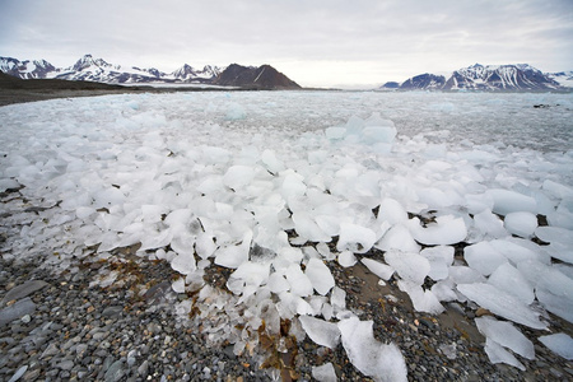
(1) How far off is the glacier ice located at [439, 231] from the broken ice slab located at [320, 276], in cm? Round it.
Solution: I'd say 69 centimeters.
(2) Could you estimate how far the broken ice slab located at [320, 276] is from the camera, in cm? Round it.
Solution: The camera is 161 centimeters from the broken ice slab located at [320, 276].
